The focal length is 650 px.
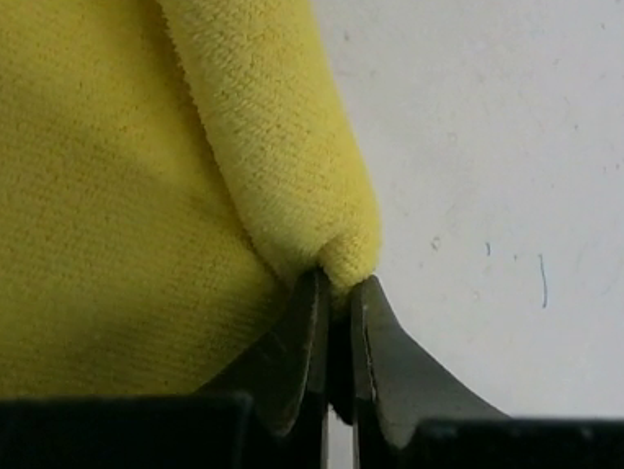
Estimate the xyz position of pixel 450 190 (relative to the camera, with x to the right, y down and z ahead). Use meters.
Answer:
(0.047, -0.015, 0.215)

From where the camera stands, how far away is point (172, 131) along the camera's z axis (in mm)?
137

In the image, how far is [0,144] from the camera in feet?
0.38

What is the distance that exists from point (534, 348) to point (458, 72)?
12.4cm

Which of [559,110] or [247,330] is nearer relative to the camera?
[247,330]

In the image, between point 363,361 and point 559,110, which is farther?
point 559,110

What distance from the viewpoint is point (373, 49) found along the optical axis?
184mm

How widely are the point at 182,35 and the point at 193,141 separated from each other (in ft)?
0.08

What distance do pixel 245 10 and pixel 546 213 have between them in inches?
6.96

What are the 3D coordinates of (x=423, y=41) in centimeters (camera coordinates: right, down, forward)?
(3.5, -6.0, 19.7)

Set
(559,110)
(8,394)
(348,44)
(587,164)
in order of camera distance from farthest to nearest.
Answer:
(587,164) → (559,110) → (348,44) → (8,394)

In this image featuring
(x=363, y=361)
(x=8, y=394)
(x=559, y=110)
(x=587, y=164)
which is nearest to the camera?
(x=363, y=361)

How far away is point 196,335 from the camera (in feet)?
0.46

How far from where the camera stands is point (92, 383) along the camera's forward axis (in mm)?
131

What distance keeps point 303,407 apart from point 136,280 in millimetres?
68

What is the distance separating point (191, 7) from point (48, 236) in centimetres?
5.1

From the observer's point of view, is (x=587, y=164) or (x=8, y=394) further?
(x=587, y=164)

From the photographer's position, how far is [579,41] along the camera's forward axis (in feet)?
0.85

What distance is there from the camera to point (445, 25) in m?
0.20

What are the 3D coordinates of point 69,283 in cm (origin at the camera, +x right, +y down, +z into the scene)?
(-4.6, 0.9, 12.6)

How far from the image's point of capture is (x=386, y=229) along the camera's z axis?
0.20 meters

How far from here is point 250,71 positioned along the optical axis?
4.98 inches

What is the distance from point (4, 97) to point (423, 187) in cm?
12.9
